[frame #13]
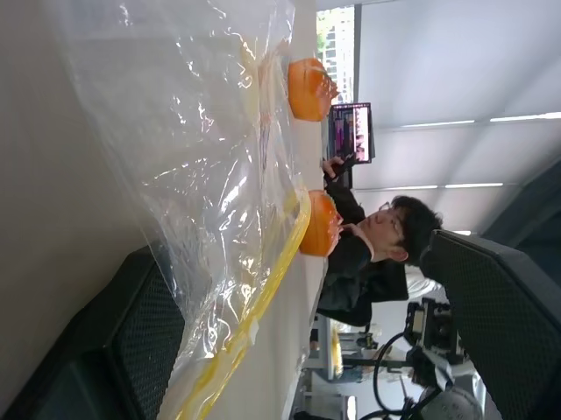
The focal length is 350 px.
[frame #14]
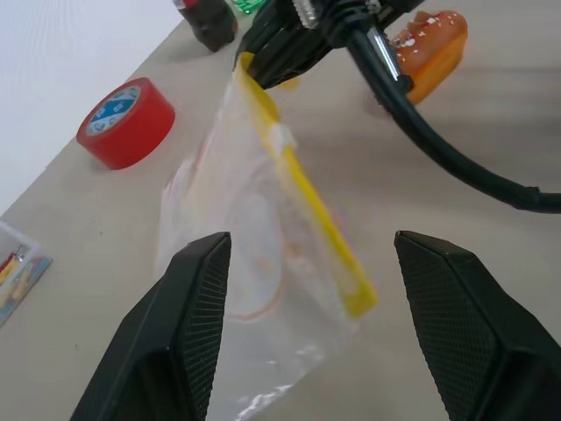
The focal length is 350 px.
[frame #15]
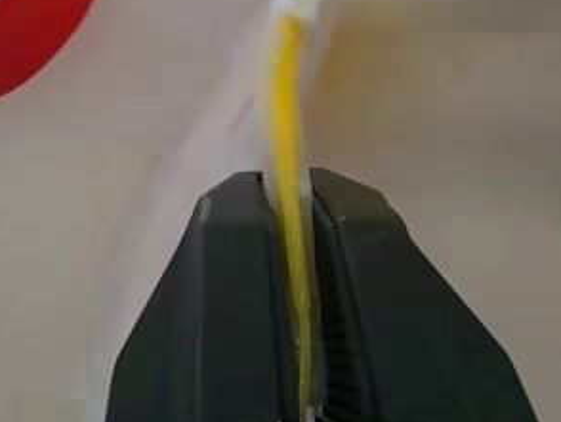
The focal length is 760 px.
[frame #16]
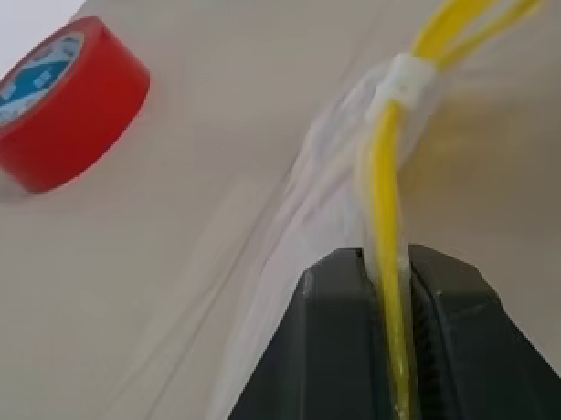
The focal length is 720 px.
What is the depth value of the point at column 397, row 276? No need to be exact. 86 mm.
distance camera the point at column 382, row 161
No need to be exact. 96 mm.
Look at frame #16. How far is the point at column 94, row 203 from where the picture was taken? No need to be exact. 408 mm.
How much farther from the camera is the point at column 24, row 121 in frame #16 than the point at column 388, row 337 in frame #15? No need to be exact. 347 mm.
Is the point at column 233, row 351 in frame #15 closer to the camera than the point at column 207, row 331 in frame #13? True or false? True.
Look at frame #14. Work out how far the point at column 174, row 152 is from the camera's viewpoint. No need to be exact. 383 mm.
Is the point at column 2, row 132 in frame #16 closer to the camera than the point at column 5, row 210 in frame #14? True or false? True.
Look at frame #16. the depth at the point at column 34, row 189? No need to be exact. 458 mm.
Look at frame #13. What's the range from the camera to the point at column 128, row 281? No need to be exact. 71 mm.
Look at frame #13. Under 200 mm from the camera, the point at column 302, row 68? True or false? False.
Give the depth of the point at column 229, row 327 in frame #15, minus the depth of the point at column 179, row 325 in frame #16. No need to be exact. -214 mm.
